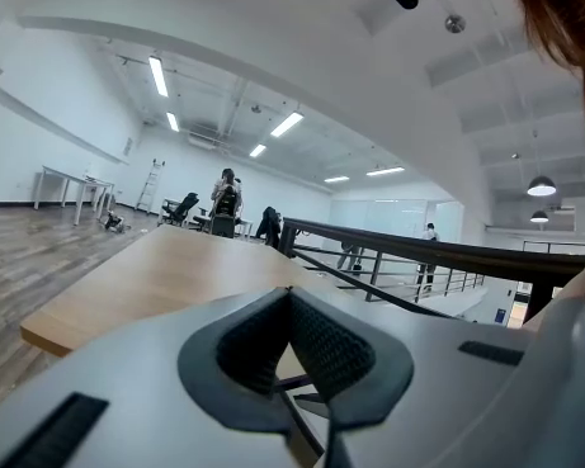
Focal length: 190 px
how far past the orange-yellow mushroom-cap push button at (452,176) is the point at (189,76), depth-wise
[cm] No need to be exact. no orange-yellow mushroom-cap push button in this image
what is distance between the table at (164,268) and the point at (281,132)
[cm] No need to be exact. around 404 cm
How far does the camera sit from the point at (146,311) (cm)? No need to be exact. around 33 cm
